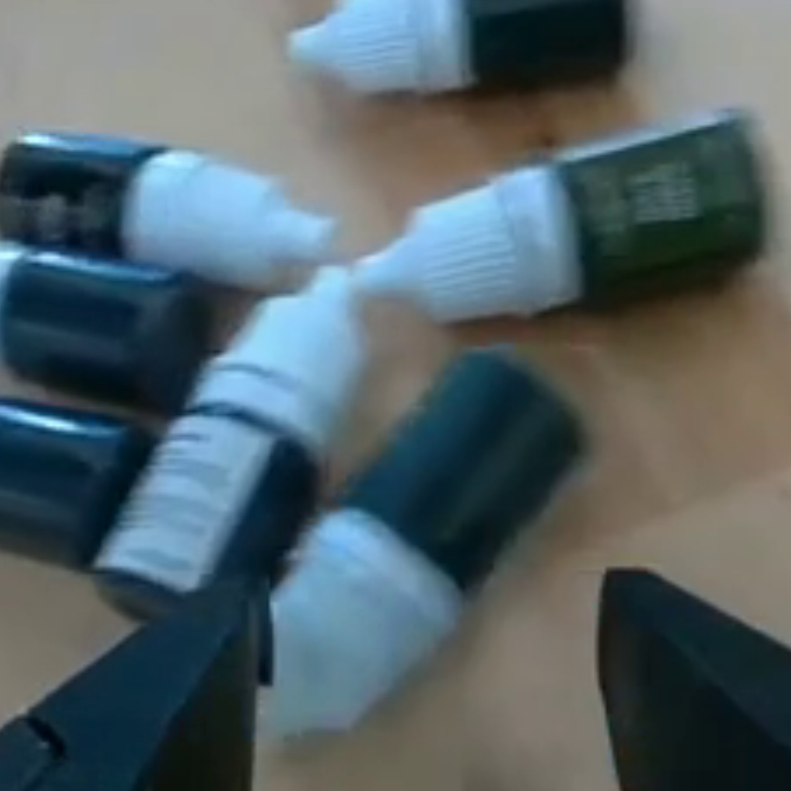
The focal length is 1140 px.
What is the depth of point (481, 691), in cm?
12.0
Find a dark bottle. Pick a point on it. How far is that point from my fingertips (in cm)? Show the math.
Where the fingertips would meet: at (437, 629), depth ≈ 11.0 cm
Dark bottle: at (89, 327), depth ≈ 14.0 cm
Forward = object depth - fingertip depth = 14.0 - 11.0 = 3.0 cm
Right of the fingertips ≈ -4.0 cm
Down from the fingertips ≈ -3.2 cm
Total distance = √(forward² + right² + down²) = √(3.0² + (-4.0)² + (-3.2)²) = 5.9 cm
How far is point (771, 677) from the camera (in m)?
0.080
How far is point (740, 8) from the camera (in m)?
0.162
